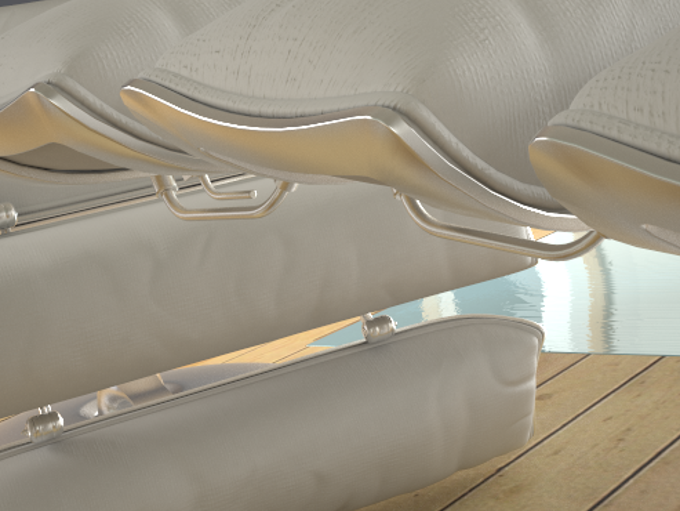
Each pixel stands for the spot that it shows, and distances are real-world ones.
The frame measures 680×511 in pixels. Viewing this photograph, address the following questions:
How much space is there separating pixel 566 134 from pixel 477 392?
2.55 feet

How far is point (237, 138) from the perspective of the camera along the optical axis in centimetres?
35

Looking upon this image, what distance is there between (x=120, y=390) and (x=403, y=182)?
3.19 ft

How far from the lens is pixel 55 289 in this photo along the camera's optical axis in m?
0.85

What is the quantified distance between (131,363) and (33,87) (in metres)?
0.49

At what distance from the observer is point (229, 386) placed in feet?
3.24

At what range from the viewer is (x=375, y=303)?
969 millimetres

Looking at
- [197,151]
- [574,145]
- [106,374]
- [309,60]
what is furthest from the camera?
[106,374]

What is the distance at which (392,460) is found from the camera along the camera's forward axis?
0.99 meters

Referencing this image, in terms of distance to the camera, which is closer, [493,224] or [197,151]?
[197,151]

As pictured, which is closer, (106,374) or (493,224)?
(106,374)

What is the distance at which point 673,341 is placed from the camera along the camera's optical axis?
1385mm

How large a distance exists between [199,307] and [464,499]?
0.31 meters

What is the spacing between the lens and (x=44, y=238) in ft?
2.88

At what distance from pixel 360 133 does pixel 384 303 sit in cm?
67

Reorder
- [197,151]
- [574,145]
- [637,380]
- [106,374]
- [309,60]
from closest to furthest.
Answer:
1. [574,145]
2. [309,60]
3. [197,151]
4. [106,374]
5. [637,380]

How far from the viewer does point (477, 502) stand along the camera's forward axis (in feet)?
3.42

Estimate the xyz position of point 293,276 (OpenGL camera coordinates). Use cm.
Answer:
(-4, -2, -92)

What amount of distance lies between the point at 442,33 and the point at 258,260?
600mm

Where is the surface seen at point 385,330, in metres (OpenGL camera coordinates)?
(0.04, -0.06, -1.02)

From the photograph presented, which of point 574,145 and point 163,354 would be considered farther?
point 163,354

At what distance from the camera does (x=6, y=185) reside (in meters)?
0.93

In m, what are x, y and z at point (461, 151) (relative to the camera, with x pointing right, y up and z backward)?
(0.03, 0.03, -0.31)
